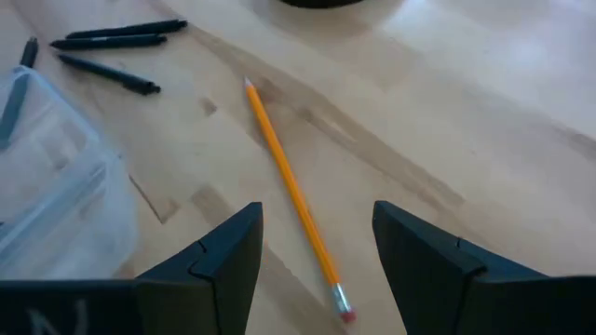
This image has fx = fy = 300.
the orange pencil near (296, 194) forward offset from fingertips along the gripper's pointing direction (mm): 81
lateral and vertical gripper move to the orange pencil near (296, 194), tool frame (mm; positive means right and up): [-11, -29]
